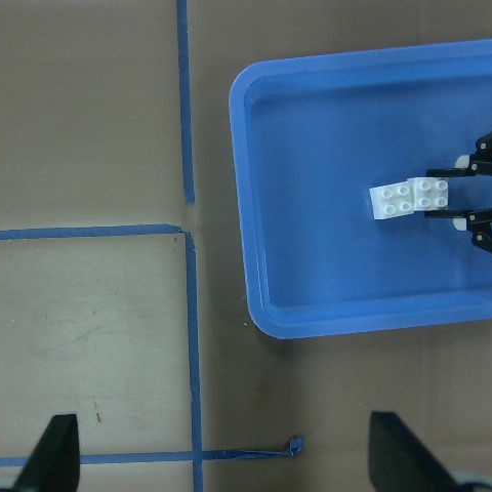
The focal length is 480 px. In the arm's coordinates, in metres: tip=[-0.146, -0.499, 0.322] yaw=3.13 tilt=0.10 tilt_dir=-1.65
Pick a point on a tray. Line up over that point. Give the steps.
Tray: pixel (328, 127)
Going straight down, the gripper lands at: (202, 298)
Gap right in the image: about 0.130 m
Gap up in the image: about 0.172 m
Image right, in the arm's axes = (cos(yaw), sin(yaw)) = (cos(3.13), sin(3.13)) = (-1.000, 0.012)
Image up, in the arm's axes = (-sin(yaw), cos(yaw)) = (-0.012, -1.000)
Move = gap right * image right + gap up * image up = 0.130 * (-1.000, 0.012) + 0.172 * (-0.012, -1.000) = (-0.132, -0.170) m
Goal = tip + move = (-0.146, -0.499) + (-0.132, -0.170) = (-0.278, -0.669) m
Distance to move = sqrt((-0.132)^2 + (-0.170)^2) = 0.215 m
Lined up before moving (within 0.02 m)? 0.215 >= 0.02, so no
